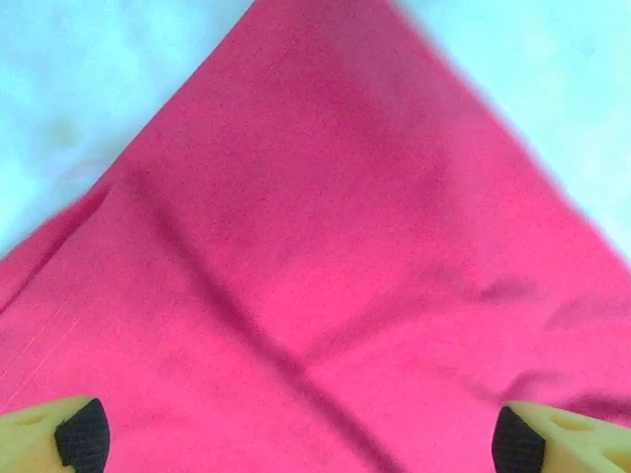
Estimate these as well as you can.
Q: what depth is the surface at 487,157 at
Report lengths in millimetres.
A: Close to 218 millimetres.
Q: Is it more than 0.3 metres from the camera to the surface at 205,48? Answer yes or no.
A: no
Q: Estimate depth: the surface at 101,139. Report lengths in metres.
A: About 0.159 metres.
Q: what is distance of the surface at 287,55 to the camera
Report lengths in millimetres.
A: 184 millimetres or so.
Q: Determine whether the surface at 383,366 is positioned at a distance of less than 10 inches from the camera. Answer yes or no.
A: yes
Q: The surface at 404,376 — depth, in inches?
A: About 7.9 inches from the camera.
